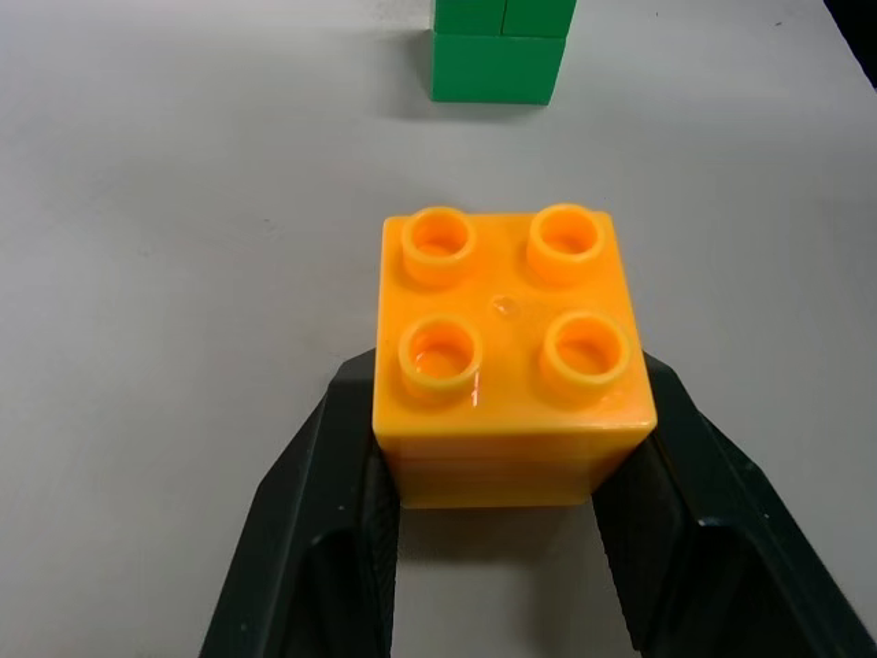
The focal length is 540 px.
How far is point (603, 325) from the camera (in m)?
0.066
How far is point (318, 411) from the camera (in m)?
0.074
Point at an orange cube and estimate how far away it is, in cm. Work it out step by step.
Location: (513, 394)
Opposite edges: (376, 359), (641, 353)
Apparent size = √((641 − 376)² + (359 − 353)²) = 265 px
True size ≈ 3.4 cm
Depth = focal length × true size ÷ apparent size = 540 × 3.4 ÷ 265 = 6.9 cm
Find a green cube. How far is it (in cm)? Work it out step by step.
Location: (476, 69)
Opposite edges: (432, 66), (558, 72)
Apparent size = √((558 − 432)² + (72 − 66)²) = 126 px
True size ≈ 3.2 cm
Depth = focal length × true size ÷ apparent size = 540 × 3.2 ÷ 126 = 13.7 cm
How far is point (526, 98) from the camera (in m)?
0.146
